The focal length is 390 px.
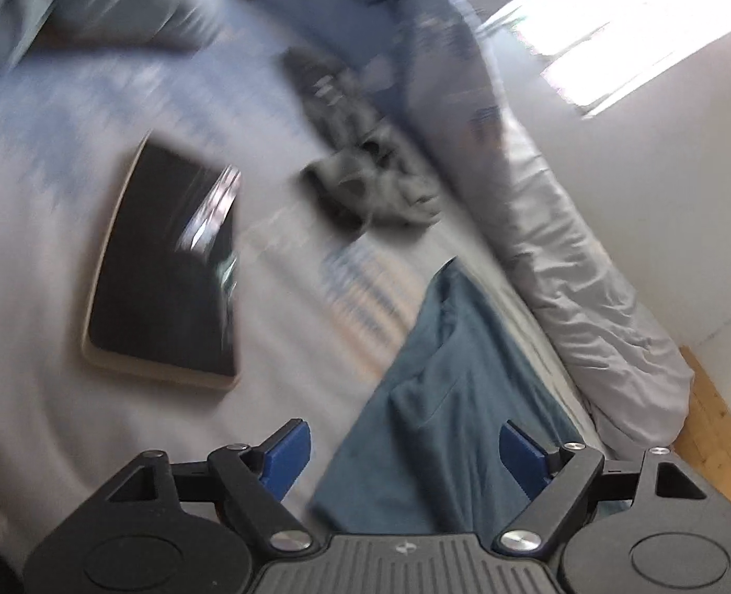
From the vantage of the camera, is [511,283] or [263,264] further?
[511,283]

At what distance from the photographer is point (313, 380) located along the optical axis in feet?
0.735

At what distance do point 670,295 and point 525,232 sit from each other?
1.040 metres

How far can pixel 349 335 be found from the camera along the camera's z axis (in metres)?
0.271

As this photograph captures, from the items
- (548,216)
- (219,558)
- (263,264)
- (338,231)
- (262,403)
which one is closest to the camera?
(219,558)

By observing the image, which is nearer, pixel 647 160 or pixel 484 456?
pixel 484 456

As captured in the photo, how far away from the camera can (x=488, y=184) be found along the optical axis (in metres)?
0.763

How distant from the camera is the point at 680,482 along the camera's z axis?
6.0cm

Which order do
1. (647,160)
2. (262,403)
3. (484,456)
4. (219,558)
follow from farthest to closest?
(647,160)
(484,456)
(262,403)
(219,558)

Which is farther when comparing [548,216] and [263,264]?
[548,216]

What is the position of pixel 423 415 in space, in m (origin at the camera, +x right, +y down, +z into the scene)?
(0.039, 0.080, 0.255)

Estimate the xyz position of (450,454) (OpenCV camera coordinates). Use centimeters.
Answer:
(6.0, 11.2, 26.0)

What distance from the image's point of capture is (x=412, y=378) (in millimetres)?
284

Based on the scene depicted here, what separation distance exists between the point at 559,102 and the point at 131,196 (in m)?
1.429

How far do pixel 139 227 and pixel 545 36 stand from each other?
5.153 feet

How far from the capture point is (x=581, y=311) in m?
0.843

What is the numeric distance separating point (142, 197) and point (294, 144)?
233mm

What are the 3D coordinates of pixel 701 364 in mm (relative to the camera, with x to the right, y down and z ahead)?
(1450, 258, 1212)

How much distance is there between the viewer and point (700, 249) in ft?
3.783

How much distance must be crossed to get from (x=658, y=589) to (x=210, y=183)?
27.9cm

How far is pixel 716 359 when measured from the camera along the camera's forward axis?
1151 mm

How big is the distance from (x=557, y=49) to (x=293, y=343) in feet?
5.064

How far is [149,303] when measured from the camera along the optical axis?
0.163 m
